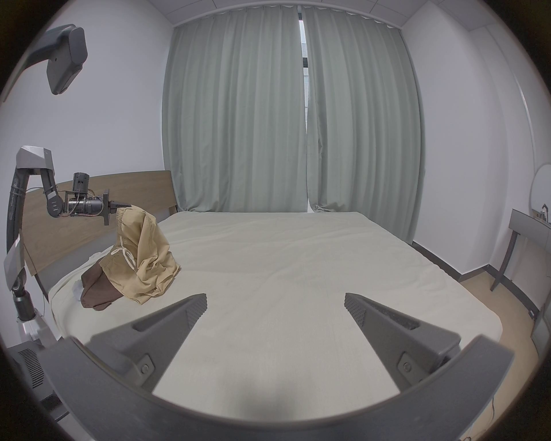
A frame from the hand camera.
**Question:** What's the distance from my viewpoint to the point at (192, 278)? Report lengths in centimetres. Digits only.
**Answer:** 51.7

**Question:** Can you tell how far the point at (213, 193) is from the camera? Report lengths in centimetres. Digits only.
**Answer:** 144.2

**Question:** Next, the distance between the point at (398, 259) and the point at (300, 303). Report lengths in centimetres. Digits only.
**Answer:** 54.5

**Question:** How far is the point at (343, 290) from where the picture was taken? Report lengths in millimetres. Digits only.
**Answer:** 440

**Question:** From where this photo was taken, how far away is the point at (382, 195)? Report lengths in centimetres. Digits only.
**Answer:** 130.0

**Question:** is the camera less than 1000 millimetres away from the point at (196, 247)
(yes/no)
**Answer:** yes

